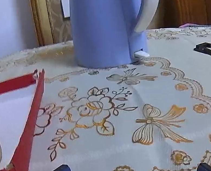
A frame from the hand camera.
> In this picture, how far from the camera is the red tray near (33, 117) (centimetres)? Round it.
Looking through the camera, the red tray near (33, 117) is about 21 centimetres away.
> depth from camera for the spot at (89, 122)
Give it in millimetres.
The camera is separated from the spot at (89, 122) by 224 millimetres.
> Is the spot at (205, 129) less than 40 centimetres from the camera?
Yes
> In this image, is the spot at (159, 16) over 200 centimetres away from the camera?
No
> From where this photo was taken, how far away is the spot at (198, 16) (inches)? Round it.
The spot at (198, 16) lies at roughly 36 inches from the camera.
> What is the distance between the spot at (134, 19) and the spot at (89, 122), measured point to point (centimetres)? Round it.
Going straight from the spot at (134, 19) to the spot at (89, 122) covers 20 centimetres.
